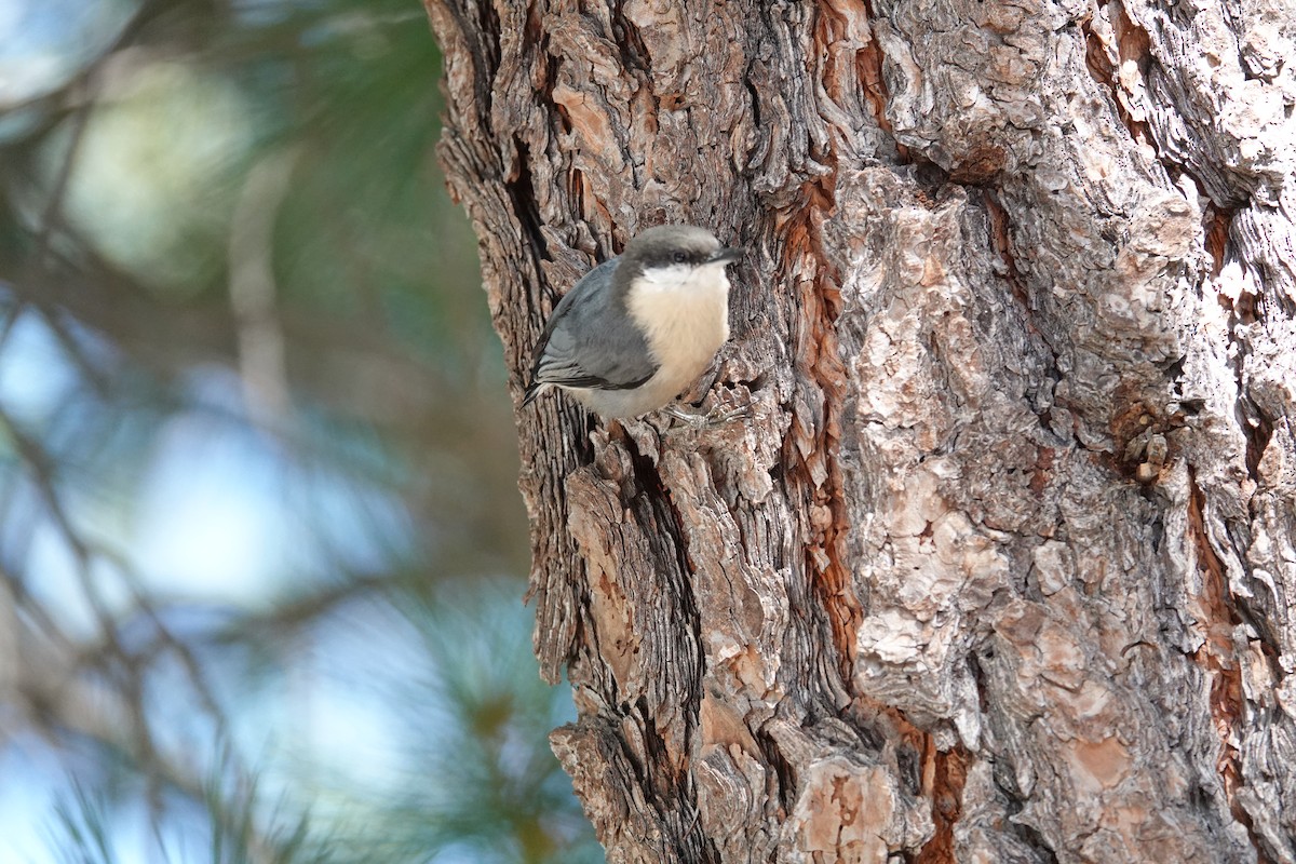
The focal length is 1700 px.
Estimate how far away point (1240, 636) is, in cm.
47.3
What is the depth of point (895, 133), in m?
0.522
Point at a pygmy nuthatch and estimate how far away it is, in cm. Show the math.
Pixel: (639, 324)
Opposite edges: (525, 404), (740, 248)
Size in pixels = √((740 - 525)² + (404 - 248)²) = 266 px
Real size ≈ 9.2 cm
Depth = focal length · real size / size in pixels = 1700 · 9.2 / 266 = 58.8 cm
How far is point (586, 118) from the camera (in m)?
0.576
